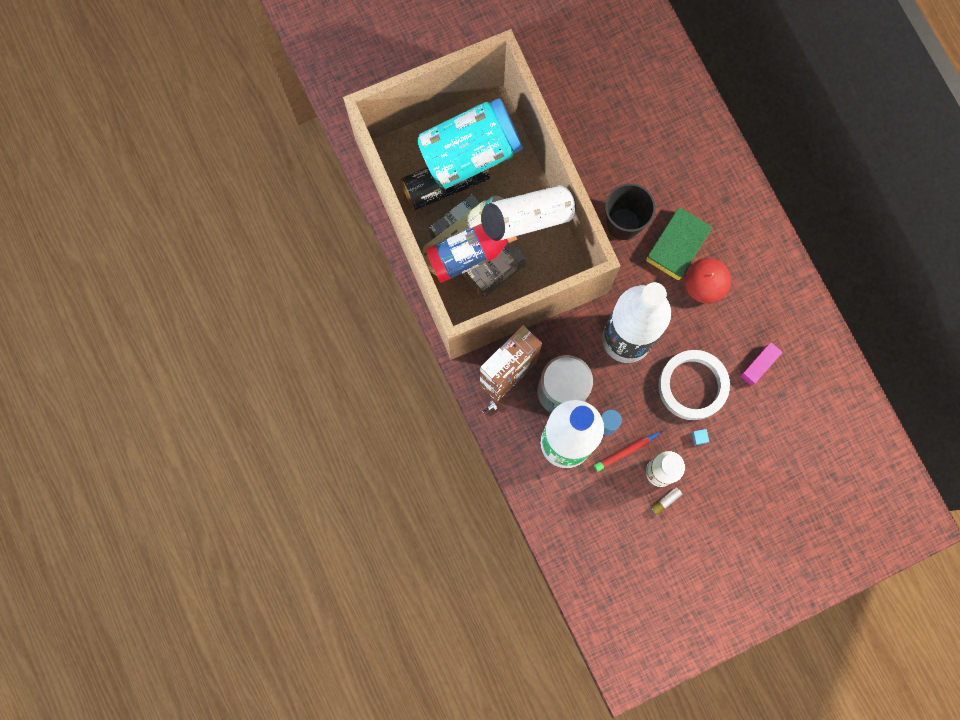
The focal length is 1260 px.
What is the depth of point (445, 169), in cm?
180.0
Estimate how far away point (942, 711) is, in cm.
260.0
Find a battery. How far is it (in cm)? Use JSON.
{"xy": [666, 501], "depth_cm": 183.9}
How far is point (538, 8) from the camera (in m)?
1.99
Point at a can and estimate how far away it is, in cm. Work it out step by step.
Location: (564, 381)
Edge pixels: (538, 390), (590, 372)
Apparent size = √((590 - 538)² + (390 - 372)²) = 55 px
Physical size ≈ 7.8 cm
Distance = focal length · physical size / apparent size = 1260 · 7.8 / 55 = 178.7 cm
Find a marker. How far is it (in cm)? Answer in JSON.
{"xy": [625, 451], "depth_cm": 185.4}
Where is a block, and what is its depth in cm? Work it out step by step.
Location: (761, 364)
Edge pixels: (746, 381), (775, 347)
Apparent size = √((775 - 746)² + (381 - 347)²) = 45 px
Physical size ≈ 6.8 cm
Distance = focal length · physical size / apparent size = 1260 · 6.8 / 45 = 190.4 cm
